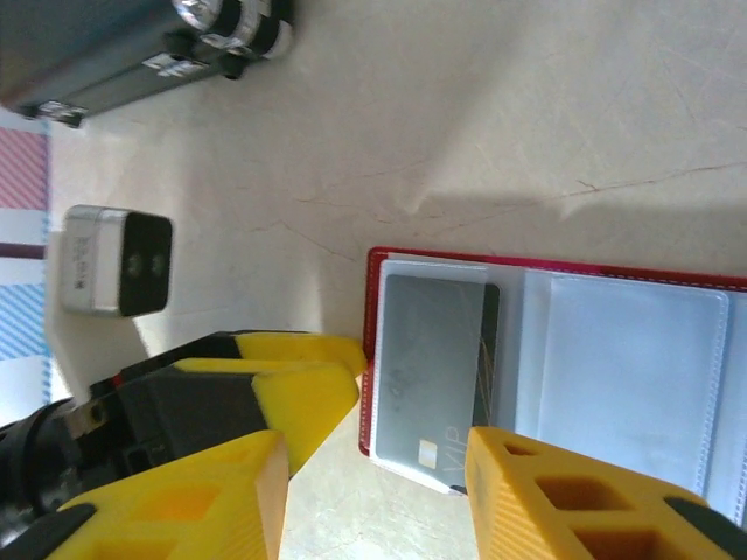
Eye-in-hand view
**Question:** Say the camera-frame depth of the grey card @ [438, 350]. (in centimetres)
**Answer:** 19.2

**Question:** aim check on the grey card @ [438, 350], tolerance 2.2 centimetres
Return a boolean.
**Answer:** False

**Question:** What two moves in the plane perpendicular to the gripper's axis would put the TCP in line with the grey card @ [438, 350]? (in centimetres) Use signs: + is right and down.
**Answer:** [2.7, 3.8]

